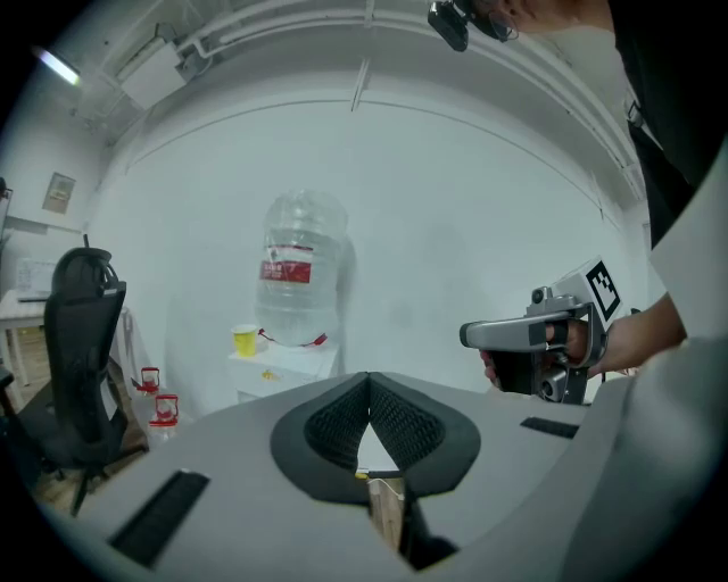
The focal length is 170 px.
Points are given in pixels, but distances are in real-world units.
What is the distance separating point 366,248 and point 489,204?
2.242 feet

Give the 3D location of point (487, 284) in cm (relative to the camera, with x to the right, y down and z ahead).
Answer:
(57.7, -2.2, 70.5)

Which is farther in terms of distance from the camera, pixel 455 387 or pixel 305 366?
pixel 455 387

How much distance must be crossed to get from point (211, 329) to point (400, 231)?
1021 mm

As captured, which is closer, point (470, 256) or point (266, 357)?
point (266, 357)

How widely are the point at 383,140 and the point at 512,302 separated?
3.430ft

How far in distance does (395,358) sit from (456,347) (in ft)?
0.947

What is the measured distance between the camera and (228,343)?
0.676 meters

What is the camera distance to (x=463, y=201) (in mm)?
703

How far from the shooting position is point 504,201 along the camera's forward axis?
0.709 meters

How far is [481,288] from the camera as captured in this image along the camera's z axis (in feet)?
2.309

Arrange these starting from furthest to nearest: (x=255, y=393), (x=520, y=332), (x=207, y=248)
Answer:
(x=207, y=248), (x=255, y=393), (x=520, y=332)

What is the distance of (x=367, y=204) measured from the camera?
693 millimetres

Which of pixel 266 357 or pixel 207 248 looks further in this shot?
pixel 207 248

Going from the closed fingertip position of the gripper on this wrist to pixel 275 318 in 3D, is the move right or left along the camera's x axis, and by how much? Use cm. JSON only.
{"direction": "left", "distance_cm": 26.2}

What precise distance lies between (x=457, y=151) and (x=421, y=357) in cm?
106.9

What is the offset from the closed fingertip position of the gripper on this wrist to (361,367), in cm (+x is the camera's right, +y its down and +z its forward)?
(-2.2, 28.1, 58.1)

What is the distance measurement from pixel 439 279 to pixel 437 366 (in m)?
0.393

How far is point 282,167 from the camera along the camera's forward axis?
0.684 m

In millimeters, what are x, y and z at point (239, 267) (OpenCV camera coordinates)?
(-570, -100, 679)

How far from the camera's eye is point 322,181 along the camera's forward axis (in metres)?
0.689

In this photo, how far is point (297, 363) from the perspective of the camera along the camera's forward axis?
426 mm

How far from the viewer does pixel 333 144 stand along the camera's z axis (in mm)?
690

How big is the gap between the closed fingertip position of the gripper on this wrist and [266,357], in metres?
0.434

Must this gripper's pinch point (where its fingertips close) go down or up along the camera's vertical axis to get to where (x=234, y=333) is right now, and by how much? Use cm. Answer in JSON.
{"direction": "down", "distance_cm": 6.4}

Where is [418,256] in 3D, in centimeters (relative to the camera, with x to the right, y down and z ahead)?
(22.6, -14.0, 69.7)

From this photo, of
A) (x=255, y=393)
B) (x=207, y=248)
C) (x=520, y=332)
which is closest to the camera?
(x=520, y=332)
